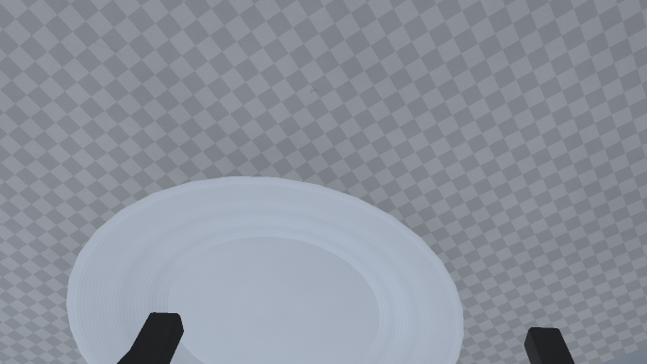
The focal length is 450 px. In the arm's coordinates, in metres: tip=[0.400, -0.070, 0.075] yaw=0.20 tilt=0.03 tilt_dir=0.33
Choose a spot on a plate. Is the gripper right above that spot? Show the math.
Plate: at (270, 297)
Where the gripper would land: (353, 168)
Gap right in the picture ≈ -0.049 m
Gap up in the picture ≈ -0.089 m
Picture right, in the arm's axes = (cos(yaw), sin(yaw)) = (cos(0.20), sin(0.20)) = (0.980, 0.199)
Picture up, in the arm's axes = (-sin(yaw), cos(yaw)) = (-0.199, 0.980)
Move = gap right × picture right + gap up × picture up = -0.049 × (0.980, 0.199) + (-0.089) × (-0.199, 0.980) = (-0.030, -0.097) m
Goal = tip + move = (0.400, -0.070) + (-0.030, -0.097) = (0.370, -0.167) m
Length of the move = √((-0.030)² + (-0.097)²) = 0.102 m
Lined up (within 0.02 m)? 0.102 ≥ 0.02, so no
